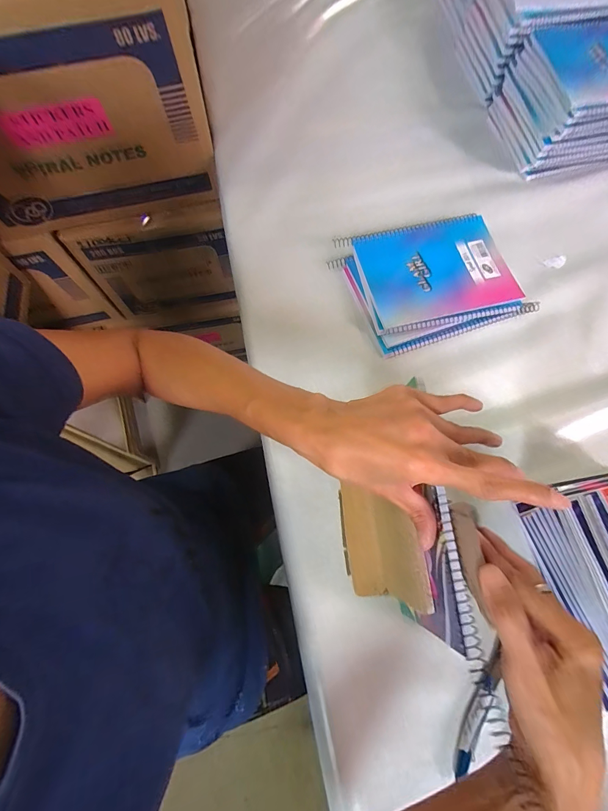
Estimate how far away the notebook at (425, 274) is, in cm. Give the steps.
Endpoints: (365, 296), (504, 259)
Real size ≈ 19.6 cm
Size in the image = √((504 − 365)² + (296 − 259)²) = 144 px
Focal length ≈ 350 px
Depth = focal length × real size ÷ size in the image = 350 × 19.6 ÷ 144 = 47.6 cm
